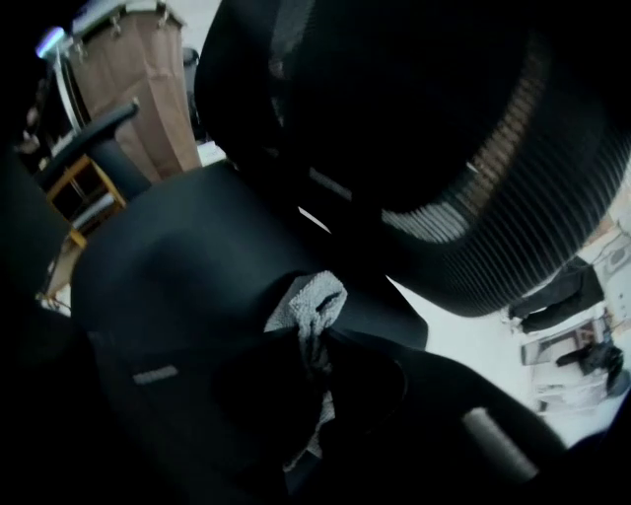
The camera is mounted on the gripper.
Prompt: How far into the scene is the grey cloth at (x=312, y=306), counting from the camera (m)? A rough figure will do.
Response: about 0.11 meters

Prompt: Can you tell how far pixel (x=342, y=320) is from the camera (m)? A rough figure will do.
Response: about 0.13 meters

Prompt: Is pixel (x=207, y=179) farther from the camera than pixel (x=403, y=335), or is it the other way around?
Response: pixel (x=207, y=179)

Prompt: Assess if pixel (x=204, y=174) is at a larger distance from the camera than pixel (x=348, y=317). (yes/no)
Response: yes

